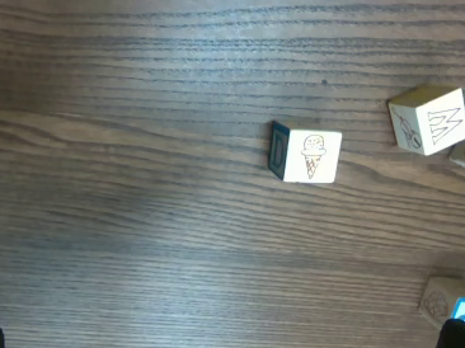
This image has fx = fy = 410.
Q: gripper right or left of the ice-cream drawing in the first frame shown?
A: Left
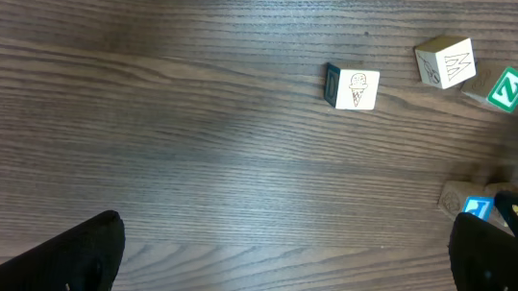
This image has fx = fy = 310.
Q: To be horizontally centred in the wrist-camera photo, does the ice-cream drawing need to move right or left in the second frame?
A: Left
